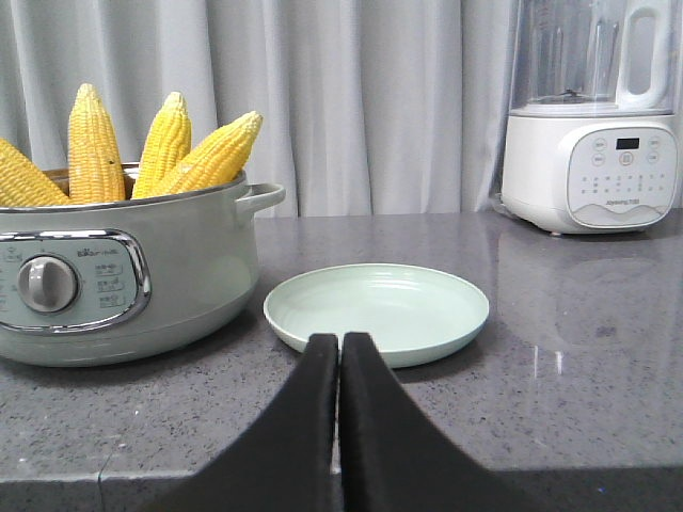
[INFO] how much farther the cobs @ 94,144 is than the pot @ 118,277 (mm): 151
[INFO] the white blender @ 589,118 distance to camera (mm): 693
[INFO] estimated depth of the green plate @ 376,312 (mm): 495
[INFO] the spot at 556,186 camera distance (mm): 710
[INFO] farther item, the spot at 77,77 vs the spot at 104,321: spot at 77,77
